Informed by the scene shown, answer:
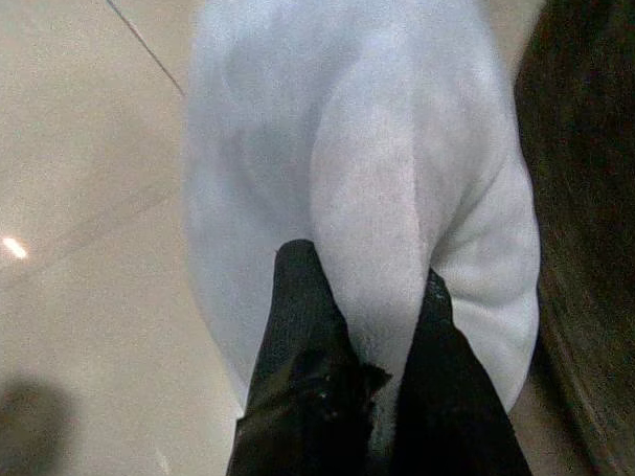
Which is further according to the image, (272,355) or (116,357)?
(116,357)

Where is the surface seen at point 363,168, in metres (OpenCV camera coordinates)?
(0.007, -0.011, 0.066)

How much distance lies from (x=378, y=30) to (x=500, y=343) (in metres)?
0.088

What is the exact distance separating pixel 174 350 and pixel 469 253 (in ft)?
1.363

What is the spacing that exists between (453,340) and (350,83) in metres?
0.049

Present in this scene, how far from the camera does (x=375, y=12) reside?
0.089 m

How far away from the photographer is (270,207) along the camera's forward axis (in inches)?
4.63

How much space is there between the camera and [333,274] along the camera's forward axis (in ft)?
0.213

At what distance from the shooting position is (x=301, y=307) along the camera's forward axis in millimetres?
64

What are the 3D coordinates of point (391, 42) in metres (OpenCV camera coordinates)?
(0.015, -0.038, 0.083)

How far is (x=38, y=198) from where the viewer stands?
1.773 feet

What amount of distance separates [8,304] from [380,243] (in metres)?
0.561

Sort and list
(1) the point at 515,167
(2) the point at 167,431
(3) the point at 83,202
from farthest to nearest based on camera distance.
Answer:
(3) the point at 83,202
(2) the point at 167,431
(1) the point at 515,167

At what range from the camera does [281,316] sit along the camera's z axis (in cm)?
6.6

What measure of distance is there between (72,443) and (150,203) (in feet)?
0.889

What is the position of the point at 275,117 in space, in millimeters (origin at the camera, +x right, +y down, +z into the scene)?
(-11, -31, 110)

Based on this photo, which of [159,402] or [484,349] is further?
[159,402]

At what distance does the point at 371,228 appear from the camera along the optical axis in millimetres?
62

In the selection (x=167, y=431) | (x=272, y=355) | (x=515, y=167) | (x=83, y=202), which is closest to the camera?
(x=272, y=355)

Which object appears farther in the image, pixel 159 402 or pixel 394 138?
pixel 159 402

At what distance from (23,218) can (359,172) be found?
59.4 cm

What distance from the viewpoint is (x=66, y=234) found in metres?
0.520

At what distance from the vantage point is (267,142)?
0.371ft
